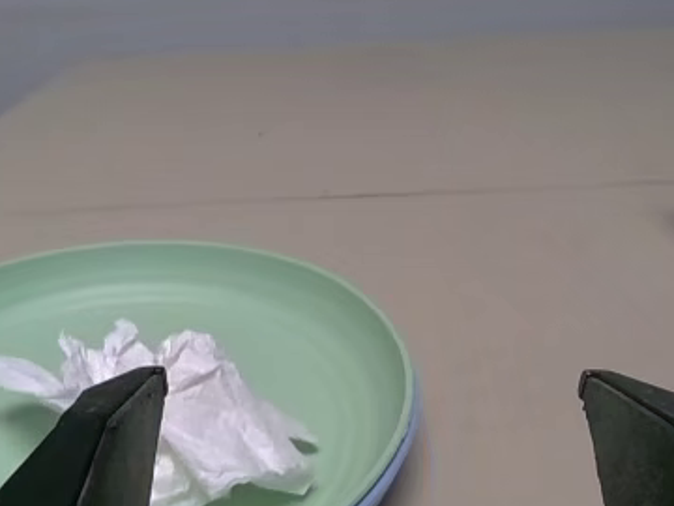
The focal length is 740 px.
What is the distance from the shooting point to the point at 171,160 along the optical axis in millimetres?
542

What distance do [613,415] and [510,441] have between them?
0.130m

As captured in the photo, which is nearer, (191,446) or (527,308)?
(191,446)

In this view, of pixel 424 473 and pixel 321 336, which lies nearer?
pixel 424 473

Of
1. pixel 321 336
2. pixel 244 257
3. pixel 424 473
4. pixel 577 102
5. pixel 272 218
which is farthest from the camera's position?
pixel 577 102

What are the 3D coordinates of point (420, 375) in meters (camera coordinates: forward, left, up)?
(0.267, -0.030, -0.045)

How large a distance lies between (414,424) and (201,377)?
0.061m

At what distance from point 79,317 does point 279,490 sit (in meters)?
0.134

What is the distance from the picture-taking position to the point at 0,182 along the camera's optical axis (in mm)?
516

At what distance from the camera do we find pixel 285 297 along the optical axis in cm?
27.7

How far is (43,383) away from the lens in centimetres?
20.4

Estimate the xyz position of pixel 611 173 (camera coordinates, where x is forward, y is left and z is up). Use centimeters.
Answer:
(46.7, -17.0, 4.8)

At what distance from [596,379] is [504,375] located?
0.513ft

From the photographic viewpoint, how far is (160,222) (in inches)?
16.76

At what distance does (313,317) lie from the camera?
26.4 centimetres

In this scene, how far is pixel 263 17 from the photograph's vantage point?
1332mm

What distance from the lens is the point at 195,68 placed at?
89.6cm
